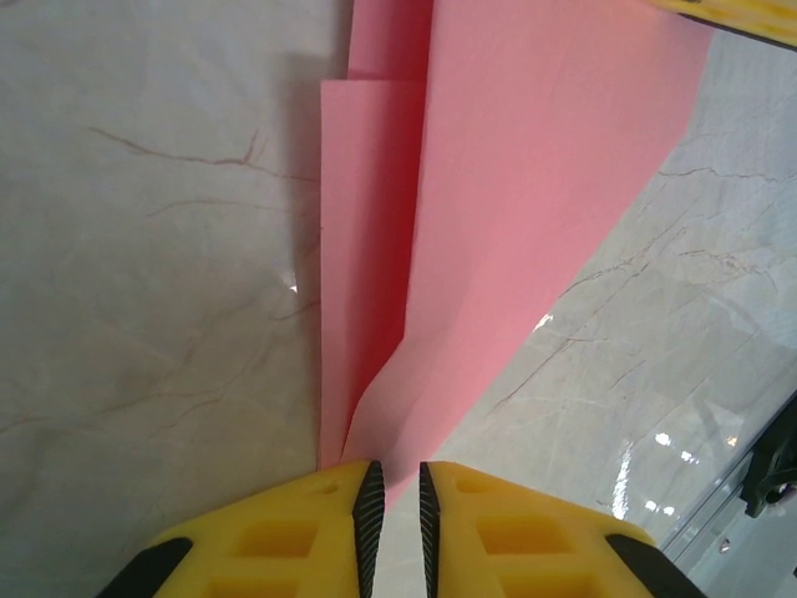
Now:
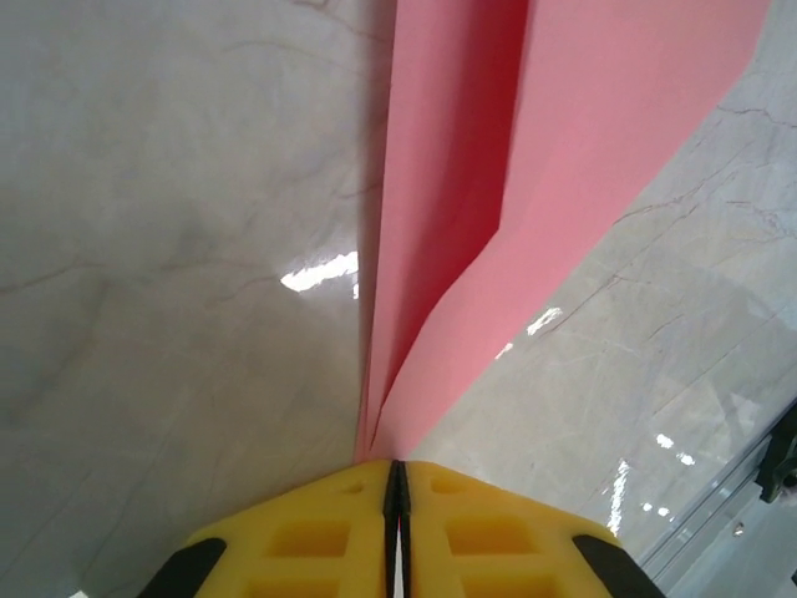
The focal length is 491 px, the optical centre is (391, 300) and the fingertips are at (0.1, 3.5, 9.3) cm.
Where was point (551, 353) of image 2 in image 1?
[508, 418]
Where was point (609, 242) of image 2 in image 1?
[559, 310]
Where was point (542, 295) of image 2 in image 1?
[492, 372]
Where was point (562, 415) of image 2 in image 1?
[526, 470]
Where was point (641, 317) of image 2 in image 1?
[601, 370]
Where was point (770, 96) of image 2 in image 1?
[714, 155]
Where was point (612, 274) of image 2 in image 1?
[565, 338]
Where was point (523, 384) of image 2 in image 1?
[481, 450]
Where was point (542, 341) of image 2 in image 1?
[498, 410]
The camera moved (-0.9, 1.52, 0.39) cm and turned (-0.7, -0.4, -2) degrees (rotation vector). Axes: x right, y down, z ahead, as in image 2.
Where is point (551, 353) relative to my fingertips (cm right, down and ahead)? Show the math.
Same point in image 1: (508, 418)
Lens distortion: small
With the camera's turn undone = (508, 418) rotated by (0.7, 0.4, 2) degrees = (507, 416)
Parallax in y = 416 - 353 = 63 px
Pixels from centre = 416 - 300 = 116 px
Depth = (focal length * move down - pixels from centre * move ahead) / parallax = (491 * 1.52 - 116 * 0.39) / 63 = (746.32 - 45.24) / 63 = 701.08 / 63 = 11.1 cm
Right of the camera = (x - centre x) * depth / focal length = (551 - 391) * 11.1 / 491 = 3.6 cm
Down from the camera = (y - centre y) * depth / focal length = (353 - 300) * 11.1 / 491 = 1.2 cm
Offset = (right, down, depth) - fingertips = (3.6, 1.2, 11.1) - (0.1, 3.5, 9.3) = (3.5, -2.3, 1.8) cm
Between the fingers? no
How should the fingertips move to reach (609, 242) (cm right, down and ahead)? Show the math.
Same point in image 1: (559, 310)
Lens distortion: small
With the camera's turn undone = (559, 310) rotated by (0.7, 0.4, 2) degrees = (562, 310)
Parallax in y = 310 - 242 = 68 px
Pixels from centre = 310 - 300 = 10 px
Depth = (focal length * move down - pixels from centre * move ahead) / parallax = (491 * 1.52 - 10 * 0.39) / 68 = (746.32 - 3.9) / 68 = 742.42 / 68 = 10.9 cm
Right of the camera = (x - centre x) * depth / focal length = (609 - 391) * 10.9 / 491 = 4.8 cm
Down from the camera = (y - centre y) * depth / focal length = (242 - 300) * 10.9 / 491 = -1.3 cm
Offset = (right, down, depth) - fingertips = (4.8, -1.3, 10.9) - (0.1, 3.5, 9.3) = (4.7, -4.8, 1.6) cm
Between the fingers? no
